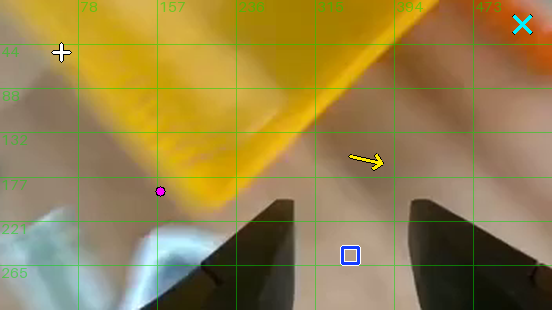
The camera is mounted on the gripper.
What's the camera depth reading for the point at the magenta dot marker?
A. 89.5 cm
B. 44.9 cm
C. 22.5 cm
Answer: C
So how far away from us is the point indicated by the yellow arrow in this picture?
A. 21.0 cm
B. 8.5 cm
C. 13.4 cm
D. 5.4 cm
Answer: A
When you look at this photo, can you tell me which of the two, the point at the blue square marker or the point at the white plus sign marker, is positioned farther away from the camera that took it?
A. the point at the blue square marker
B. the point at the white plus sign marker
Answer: A
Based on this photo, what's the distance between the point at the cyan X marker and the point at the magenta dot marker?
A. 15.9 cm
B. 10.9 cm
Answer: A
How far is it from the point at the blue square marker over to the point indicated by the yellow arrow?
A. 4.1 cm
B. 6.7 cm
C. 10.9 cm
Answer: A
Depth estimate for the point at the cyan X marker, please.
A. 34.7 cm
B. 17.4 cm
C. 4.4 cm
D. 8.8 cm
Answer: B
